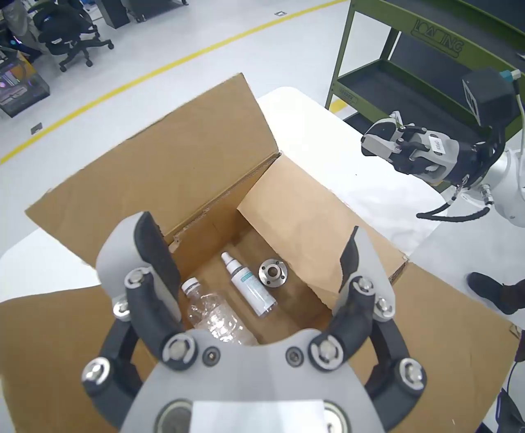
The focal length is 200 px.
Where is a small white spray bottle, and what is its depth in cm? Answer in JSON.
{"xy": [249, 285], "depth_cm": 35.3}
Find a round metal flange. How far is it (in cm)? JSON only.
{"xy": [272, 273], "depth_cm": 37.9}
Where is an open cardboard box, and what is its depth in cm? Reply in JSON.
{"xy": [175, 163], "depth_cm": 24.1}
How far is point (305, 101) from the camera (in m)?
0.59
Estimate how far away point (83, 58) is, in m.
1.98
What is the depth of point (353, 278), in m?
0.09
